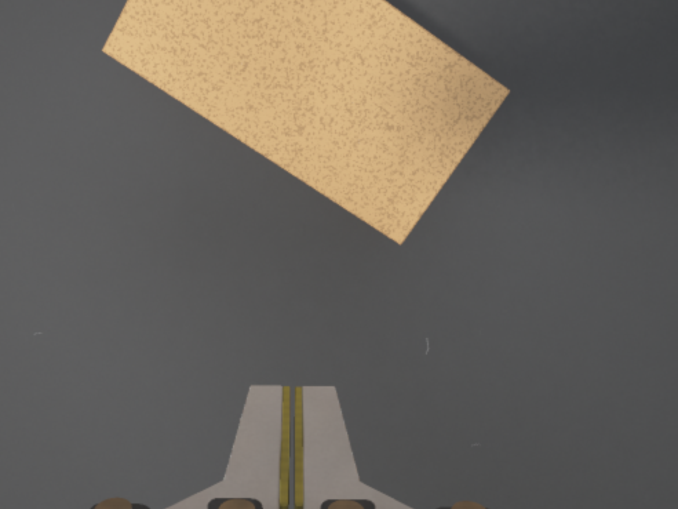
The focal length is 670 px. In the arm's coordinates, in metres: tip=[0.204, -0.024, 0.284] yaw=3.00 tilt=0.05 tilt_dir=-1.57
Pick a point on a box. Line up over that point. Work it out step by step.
Box: pixel (305, 68)
Spot straight below the gripper: (297, 207)
Gap right in the image ≈ 0.003 m
Gap up in the image ≈ 0.063 m
Image right, in the arm's axes = (cos(yaw), sin(yaw)) = (cos(3.00), sin(3.00)) = (-0.990, 0.141)
Image up, in the arm's axes = (-sin(yaw), cos(yaw)) = (-0.141, -0.990)
Move = gap right · image right + gap up · image up = 0.003 · (-0.990, 0.141) + 0.063 · (-0.141, -0.990) = (-0.012, -0.062) m
New position = tip + move = (0.204, -0.024) + (-0.012, -0.062) = (0.192, -0.086) m
Length of the move = √((-0.012)² + (-0.062)²) = 0.063 m
Lined up to begin with (within 0.02 m)? 0.063 ≥ 0.02, so no
